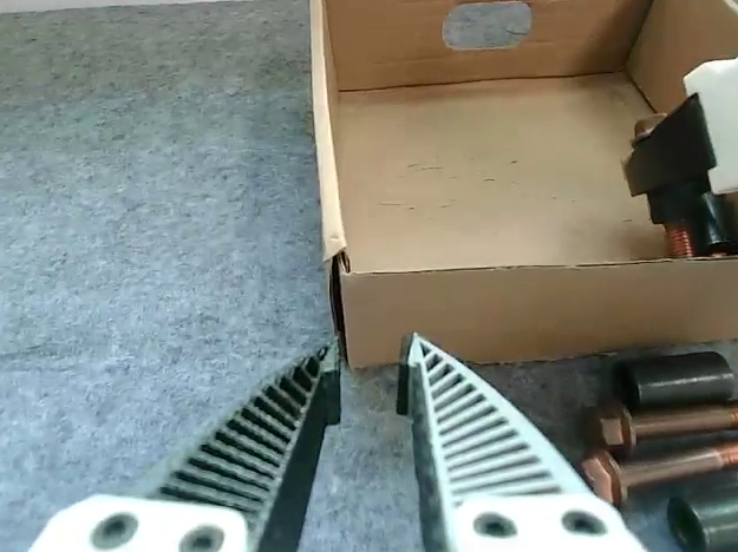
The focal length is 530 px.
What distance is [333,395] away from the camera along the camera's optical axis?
0.393ft

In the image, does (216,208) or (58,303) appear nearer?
(58,303)

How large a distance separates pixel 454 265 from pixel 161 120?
188mm

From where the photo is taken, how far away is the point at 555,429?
0.185m

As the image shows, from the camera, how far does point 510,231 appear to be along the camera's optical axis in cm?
24.1

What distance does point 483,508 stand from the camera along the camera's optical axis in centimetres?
7.4

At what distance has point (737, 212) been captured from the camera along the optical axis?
0.194m

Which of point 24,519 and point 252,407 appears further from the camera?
point 24,519

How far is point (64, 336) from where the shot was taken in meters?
0.214

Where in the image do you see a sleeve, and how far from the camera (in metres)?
(680, 379), 0.179 metres

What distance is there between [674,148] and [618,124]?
10.7 centimetres

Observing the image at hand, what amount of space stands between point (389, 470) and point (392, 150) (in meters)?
0.164

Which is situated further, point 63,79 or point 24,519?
point 63,79

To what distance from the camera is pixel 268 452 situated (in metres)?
0.091

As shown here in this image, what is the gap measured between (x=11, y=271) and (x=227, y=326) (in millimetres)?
106

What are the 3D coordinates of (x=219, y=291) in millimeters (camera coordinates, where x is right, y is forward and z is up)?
(-64, 225, -7)

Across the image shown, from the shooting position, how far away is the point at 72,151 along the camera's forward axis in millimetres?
285

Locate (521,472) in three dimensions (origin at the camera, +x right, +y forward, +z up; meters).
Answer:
(0.024, 0.084, -0.031)
